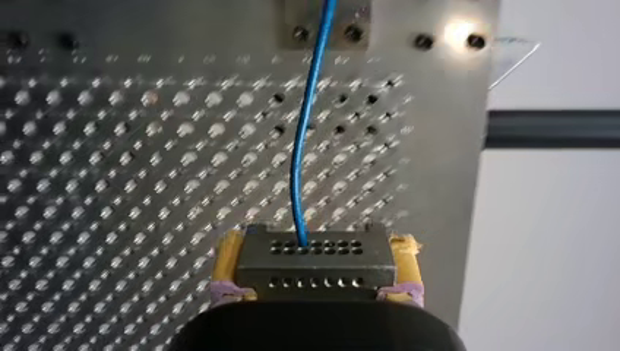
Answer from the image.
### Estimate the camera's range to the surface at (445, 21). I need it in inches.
10.2 in

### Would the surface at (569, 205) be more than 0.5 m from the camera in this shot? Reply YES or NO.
NO

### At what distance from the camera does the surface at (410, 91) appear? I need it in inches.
10.8 in

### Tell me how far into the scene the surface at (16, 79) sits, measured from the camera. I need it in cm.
27.3 cm

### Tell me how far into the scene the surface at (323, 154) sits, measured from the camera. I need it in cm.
28.8 cm

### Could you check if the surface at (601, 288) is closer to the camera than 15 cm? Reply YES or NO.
NO

